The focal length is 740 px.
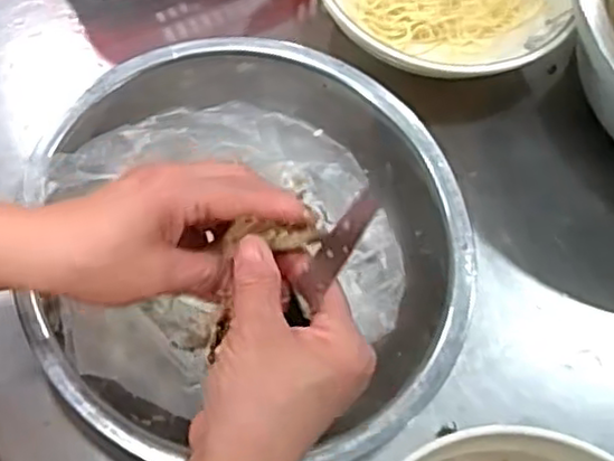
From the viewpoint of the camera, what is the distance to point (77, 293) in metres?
0.35

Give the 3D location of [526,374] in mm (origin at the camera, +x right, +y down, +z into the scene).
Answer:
(149, 97, 572)

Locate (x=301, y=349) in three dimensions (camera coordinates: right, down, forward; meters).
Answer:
(-0.004, 0.052, 0.341)

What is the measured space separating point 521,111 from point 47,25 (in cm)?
41.0

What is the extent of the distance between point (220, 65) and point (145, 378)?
241mm

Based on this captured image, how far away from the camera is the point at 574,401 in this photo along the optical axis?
1.873 feet

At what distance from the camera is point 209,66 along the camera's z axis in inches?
22.07

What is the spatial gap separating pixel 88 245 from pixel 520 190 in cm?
39.3

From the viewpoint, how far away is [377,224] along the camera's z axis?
52.9cm

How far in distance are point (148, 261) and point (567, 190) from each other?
0.40m

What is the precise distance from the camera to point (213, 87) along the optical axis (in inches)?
21.97

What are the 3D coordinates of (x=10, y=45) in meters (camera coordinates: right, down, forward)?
(-0.256, -0.159, 0.592)

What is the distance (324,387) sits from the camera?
0.34 metres

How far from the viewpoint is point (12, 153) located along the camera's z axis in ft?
1.86

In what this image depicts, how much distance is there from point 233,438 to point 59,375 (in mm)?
163

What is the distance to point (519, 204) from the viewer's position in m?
0.62

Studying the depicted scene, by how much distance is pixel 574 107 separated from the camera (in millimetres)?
648
